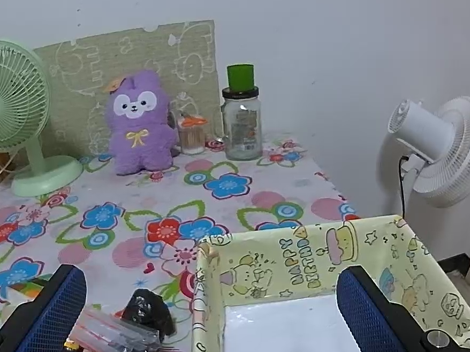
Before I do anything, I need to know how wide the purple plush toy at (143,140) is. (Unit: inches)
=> 4.9 in
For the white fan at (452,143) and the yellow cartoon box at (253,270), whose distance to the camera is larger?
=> the white fan
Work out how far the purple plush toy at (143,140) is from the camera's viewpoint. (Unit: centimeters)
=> 63.8 cm
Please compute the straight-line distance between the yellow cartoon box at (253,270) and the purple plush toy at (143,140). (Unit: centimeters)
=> 41.5 cm
